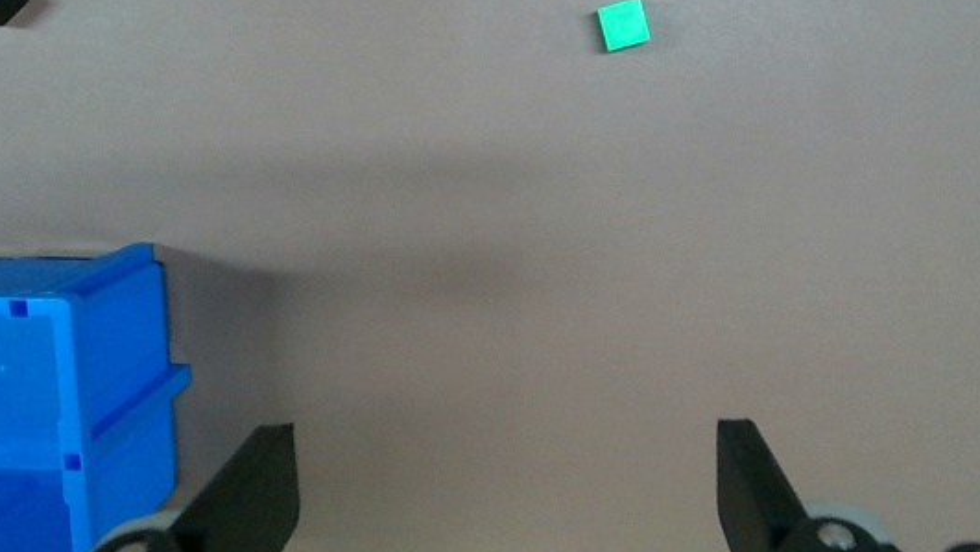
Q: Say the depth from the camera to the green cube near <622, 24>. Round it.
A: Maybe 57 cm.
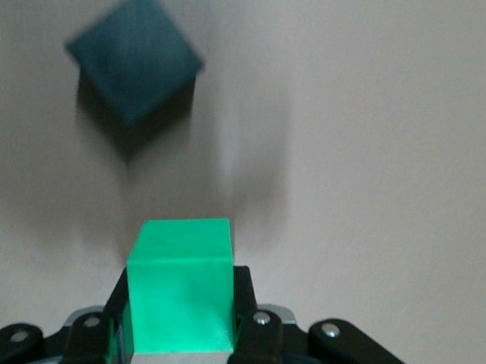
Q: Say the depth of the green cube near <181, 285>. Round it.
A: Maybe 12 cm.
